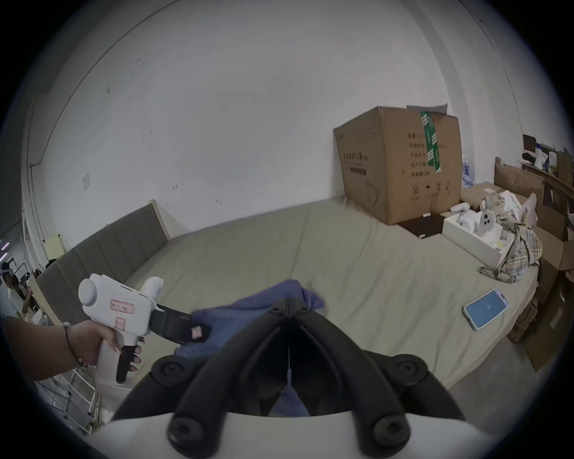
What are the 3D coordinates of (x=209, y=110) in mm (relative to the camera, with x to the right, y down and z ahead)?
(-552, -846, 930)

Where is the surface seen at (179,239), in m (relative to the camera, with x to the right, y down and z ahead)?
(-0.835, 0.075, 1.157)

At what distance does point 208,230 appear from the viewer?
3.849ft

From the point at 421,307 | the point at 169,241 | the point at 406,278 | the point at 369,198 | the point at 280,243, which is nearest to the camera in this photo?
the point at 421,307

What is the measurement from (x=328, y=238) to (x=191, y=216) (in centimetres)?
109.4

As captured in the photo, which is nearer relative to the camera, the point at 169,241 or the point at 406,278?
the point at 406,278

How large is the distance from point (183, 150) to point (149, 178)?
0.411m

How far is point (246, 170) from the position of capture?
44.10 inches

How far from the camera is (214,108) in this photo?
36.49 inches

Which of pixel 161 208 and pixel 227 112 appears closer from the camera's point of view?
pixel 227 112

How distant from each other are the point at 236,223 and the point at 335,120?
1.006 meters

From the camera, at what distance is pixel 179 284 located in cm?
58.0

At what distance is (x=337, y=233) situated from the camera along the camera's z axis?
0.686 meters

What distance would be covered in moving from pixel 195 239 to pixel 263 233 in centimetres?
53.2

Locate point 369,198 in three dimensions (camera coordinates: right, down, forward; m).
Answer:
(0.422, -0.160, 0.797)

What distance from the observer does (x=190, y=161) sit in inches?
41.91

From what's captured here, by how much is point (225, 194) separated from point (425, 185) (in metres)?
1.226

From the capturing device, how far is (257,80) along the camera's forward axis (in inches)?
34.17

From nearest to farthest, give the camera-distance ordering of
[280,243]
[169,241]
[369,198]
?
1. [280,243]
2. [369,198]
3. [169,241]

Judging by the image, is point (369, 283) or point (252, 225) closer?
point (369, 283)

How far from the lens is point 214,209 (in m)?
1.218

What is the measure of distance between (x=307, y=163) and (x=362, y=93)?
0.714 m

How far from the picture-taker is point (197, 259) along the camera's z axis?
2.483ft
